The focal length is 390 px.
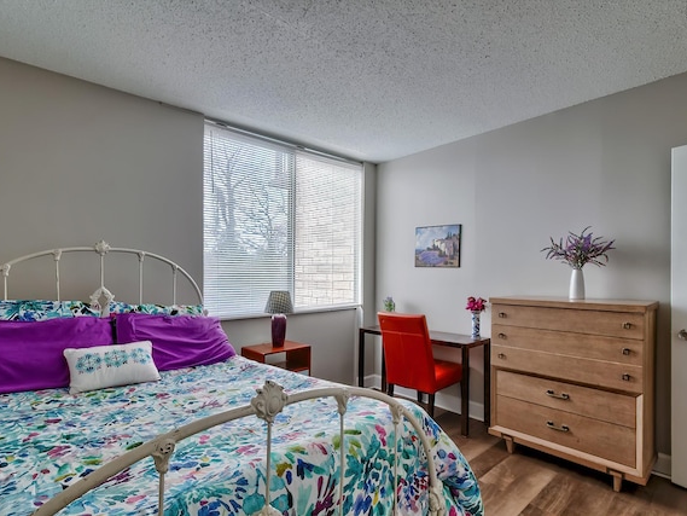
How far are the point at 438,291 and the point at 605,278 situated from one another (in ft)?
4.44

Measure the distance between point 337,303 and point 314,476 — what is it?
9.60 feet

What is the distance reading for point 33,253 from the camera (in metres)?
2.25

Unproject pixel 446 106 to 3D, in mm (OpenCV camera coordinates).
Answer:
(733, -1081, 2830)

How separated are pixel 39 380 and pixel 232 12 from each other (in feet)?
6.25

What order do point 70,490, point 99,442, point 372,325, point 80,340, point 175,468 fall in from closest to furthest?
point 70,490
point 175,468
point 99,442
point 80,340
point 372,325

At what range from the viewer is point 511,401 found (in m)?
2.68

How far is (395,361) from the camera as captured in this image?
10.4ft

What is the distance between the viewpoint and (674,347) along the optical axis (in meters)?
2.29

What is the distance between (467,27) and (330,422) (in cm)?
188

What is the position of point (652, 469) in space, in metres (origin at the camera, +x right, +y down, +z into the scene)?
(1.89, 1.29, 2.44)

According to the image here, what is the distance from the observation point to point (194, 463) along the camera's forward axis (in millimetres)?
1073

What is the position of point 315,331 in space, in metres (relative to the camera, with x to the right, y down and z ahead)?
(-0.27, 0.70, 3.76)

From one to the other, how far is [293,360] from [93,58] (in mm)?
2470

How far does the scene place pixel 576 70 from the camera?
2333 millimetres

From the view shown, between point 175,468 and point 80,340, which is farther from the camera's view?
point 80,340

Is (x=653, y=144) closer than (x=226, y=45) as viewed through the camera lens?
No

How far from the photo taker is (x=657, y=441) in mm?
2460

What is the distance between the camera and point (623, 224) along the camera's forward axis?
264 cm

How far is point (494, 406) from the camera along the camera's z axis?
2.77 meters

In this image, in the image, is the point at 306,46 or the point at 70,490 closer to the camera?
the point at 70,490

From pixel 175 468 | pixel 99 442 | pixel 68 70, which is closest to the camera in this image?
pixel 175 468

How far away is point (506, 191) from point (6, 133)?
340 cm
